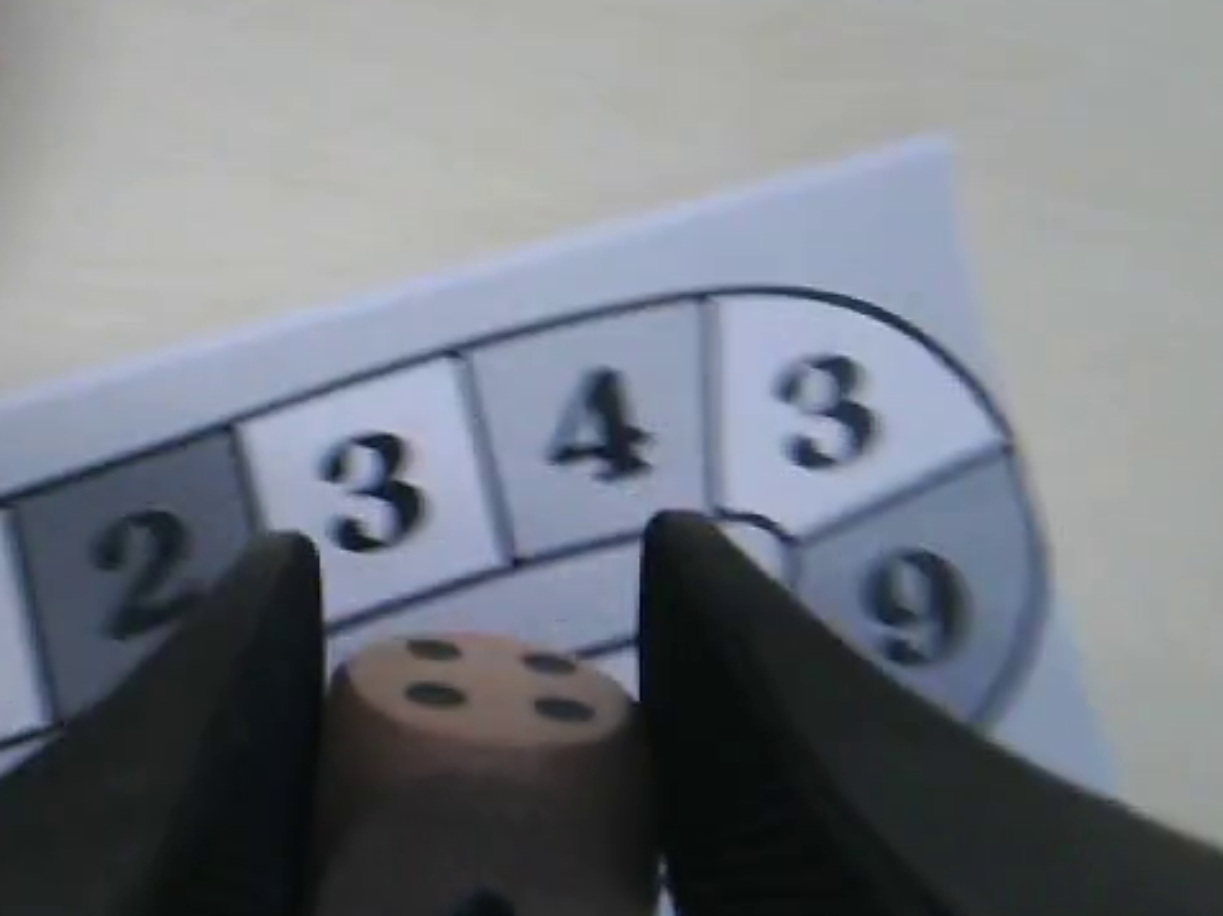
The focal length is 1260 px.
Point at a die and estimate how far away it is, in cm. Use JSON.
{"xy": [479, 807], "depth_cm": 9.4}
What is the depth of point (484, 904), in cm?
9.4
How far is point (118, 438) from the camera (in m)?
0.25
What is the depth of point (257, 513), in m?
0.25
